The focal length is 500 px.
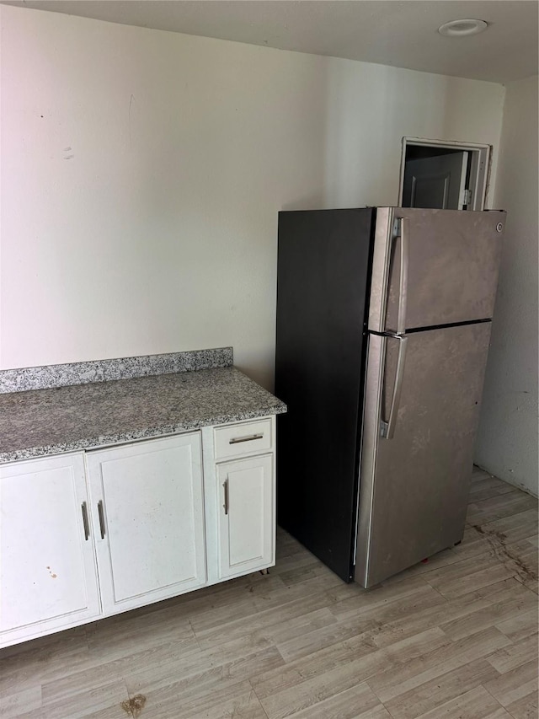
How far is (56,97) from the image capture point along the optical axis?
1.96 m

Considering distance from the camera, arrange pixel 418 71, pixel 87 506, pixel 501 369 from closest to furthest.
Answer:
pixel 87 506 → pixel 418 71 → pixel 501 369

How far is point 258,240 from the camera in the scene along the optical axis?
8.10ft

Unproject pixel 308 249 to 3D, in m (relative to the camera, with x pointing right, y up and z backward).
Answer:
(0.17, 0.49, -2.24)

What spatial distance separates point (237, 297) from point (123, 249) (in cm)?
59

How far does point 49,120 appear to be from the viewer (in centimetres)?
196

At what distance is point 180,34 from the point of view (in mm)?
2094

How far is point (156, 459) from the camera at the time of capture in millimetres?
1854

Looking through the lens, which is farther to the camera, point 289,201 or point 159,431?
point 289,201

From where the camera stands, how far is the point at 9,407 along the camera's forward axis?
1.95m

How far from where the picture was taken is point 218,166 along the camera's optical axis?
90.7 inches

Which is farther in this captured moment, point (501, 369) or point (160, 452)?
point (501, 369)

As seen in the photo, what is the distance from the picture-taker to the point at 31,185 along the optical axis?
198 centimetres

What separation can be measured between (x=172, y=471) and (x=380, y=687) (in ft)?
3.48

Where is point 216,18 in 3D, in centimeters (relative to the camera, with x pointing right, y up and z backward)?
(-20, 131, -194)

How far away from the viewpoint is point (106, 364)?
2.25 meters

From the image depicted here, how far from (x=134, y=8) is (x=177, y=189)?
0.66 meters

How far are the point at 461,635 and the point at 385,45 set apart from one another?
8.25 feet

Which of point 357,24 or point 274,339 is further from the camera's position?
point 274,339

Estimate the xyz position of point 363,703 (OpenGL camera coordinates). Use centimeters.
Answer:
(32, -117, -171)

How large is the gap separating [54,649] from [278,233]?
2021 millimetres

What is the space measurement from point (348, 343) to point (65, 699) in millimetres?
1632

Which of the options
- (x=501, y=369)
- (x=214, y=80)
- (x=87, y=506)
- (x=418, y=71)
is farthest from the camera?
(x=501, y=369)
